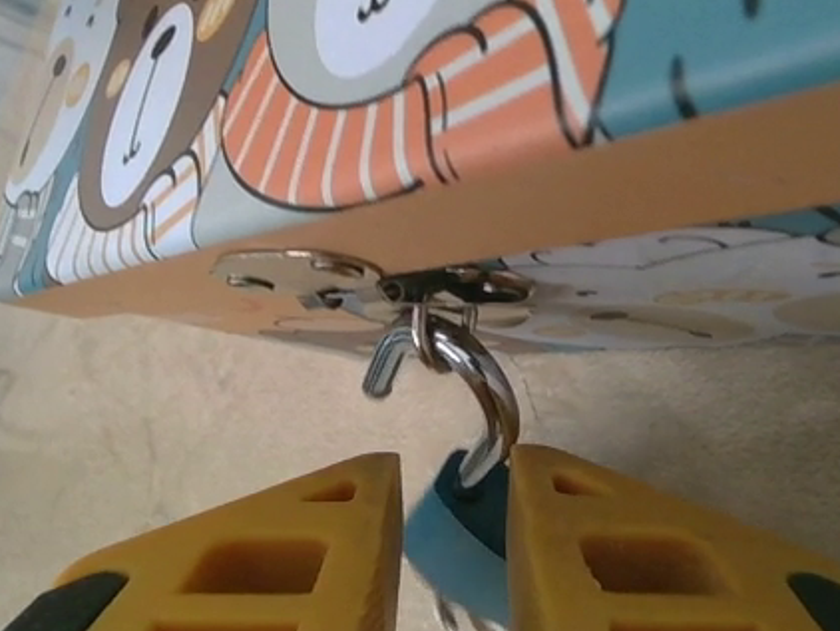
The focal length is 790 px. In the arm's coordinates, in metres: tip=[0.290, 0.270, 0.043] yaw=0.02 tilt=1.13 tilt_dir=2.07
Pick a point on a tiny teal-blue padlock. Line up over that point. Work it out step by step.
Tiny teal-blue padlock: pixel (440, 530)
Where the gripper would land: (616, 504)
Gap right in the image ~ -0.011 m
Gap up in the image ~ -0.004 m
Image right, in the arm's axes = (cos(yaw), sin(yaw)) = (cos(0.02), sin(0.02)) = (1.000, 0.020)
Image up, in the arm's axes = (-sin(yaw), cos(yaw)) = (-0.020, 1.000)
Move = gap right * image right + gap up * image up = -0.011 * (1.000, 0.020) + (-0.004) * (-0.020, 1.000) = (-0.011, -0.004) m
New position = tip + move = (0.290, 0.270) + (-0.011, -0.004) = (0.279, 0.266) m
Distance to move = sqrt((-0.011)**2 + (-0.004)**2) = 0.012 m
Lined up already (within 0.02 m)? 0.012 < 0.02, so yes
